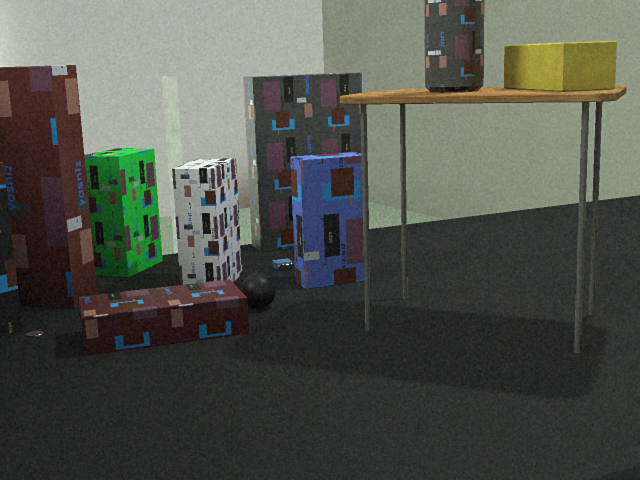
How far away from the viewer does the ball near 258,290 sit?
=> 99.8 cm
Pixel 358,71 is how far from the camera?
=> 590.0 cm
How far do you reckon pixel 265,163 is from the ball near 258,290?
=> 34.5 cm
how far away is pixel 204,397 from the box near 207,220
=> 36.1 cm
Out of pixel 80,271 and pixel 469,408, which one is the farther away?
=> pixel 80,271
